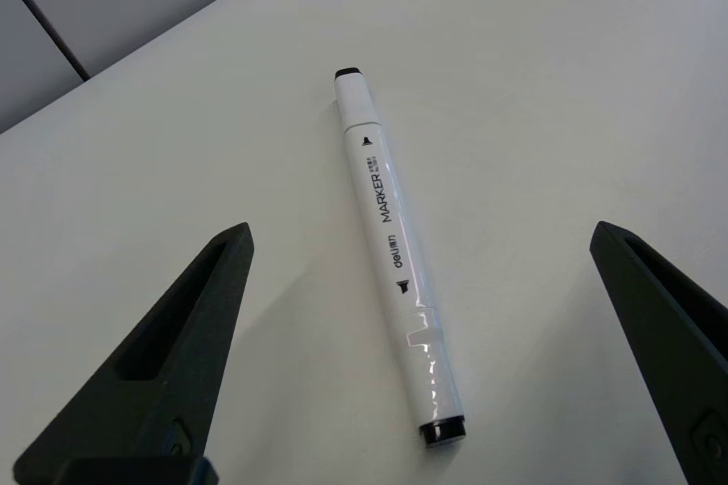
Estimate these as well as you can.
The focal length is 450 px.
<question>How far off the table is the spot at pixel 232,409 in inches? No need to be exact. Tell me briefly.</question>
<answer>Its height is 0 inches.</answer>
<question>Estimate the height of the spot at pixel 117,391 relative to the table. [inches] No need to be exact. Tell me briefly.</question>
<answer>It's 3 inches up.</answer>
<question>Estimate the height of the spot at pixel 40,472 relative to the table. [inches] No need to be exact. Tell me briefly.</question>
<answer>Its height is 3 inches.</answer>
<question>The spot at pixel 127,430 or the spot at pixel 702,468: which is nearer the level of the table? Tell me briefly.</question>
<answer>It's the spot at pixel 702,468.</answer>
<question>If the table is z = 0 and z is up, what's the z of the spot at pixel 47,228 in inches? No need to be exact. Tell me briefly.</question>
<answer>Its height is 0 inches.</answer>
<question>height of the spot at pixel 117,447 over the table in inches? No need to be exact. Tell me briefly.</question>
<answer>It's 3 inches up.</answer>
